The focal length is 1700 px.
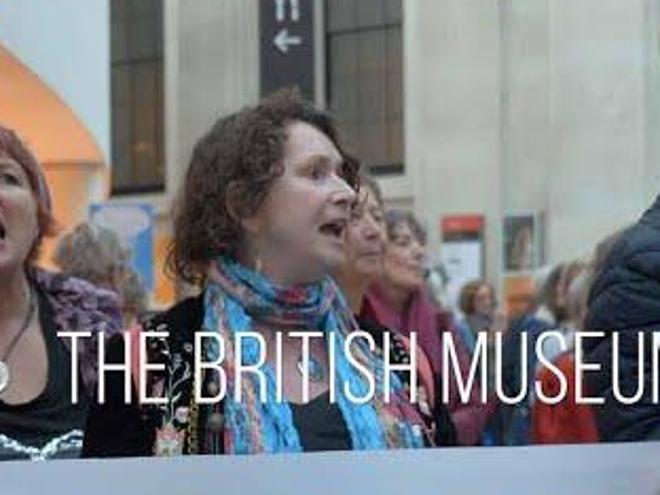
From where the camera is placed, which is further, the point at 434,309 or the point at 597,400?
the point at 434,309

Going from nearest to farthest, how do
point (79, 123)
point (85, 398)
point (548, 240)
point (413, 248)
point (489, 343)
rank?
point (85, 398), point (489, 343), point (413, 248), point (79, 123), point (548, 240)

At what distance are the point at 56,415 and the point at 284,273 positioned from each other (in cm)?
44

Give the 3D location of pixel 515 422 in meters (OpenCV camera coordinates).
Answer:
(0.36, 0.34, 3.33)

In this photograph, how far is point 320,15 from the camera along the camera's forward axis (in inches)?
723

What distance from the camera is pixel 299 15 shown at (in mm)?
17490

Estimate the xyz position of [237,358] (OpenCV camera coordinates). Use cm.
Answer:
(-15, 18, 278)

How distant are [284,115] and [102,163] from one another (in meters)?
11.7

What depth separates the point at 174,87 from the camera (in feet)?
61.3

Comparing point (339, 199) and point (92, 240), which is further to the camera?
point (92, 240)

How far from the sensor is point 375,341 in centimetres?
287

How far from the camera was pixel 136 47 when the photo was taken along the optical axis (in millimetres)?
19493

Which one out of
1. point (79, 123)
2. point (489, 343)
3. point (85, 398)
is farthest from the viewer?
point (79, 123)

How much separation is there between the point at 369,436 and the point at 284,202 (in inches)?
16.3

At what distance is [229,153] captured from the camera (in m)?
2.90

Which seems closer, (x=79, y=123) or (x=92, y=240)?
(x=92, y=240)

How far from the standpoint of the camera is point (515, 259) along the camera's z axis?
14.5 metres

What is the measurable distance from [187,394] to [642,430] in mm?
738

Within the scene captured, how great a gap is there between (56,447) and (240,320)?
37 cm

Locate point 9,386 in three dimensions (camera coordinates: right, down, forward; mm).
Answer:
(-525, 227, 2794)

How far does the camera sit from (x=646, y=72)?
11140 mm

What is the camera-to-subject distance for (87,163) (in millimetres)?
14145

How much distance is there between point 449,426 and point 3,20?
5774 millimetres
